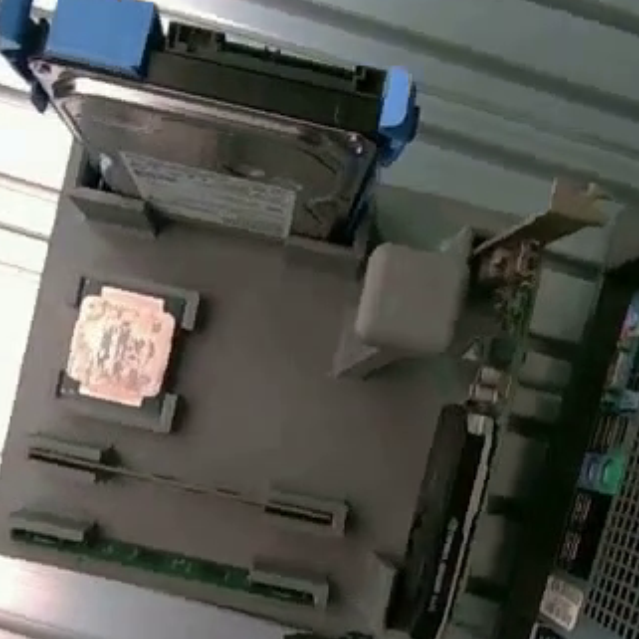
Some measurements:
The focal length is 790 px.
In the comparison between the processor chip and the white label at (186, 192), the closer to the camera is the white label.
